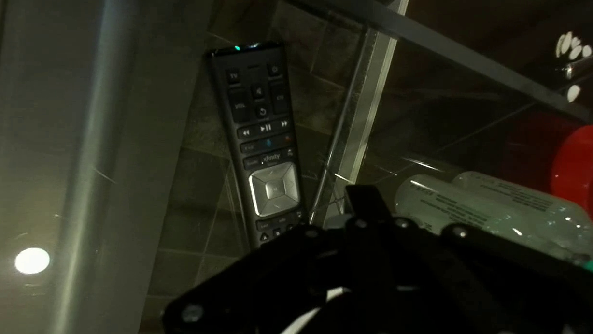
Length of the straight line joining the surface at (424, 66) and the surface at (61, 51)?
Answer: 27.7 centimeters
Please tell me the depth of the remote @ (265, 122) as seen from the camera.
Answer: 22.7 centimeters
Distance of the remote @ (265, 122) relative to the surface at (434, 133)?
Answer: 19.5 centimeters
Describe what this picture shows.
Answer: In a dimly lit scene, a black remote with a silver directional pad lies near metal edges, with clear bottle-like containers and a red object to the right and dark gripper parts in the foreground.
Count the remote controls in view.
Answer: There is one remote control.
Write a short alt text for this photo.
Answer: Dark remote beside clear bottles
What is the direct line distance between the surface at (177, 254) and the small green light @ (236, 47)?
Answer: 15.4 centimeters
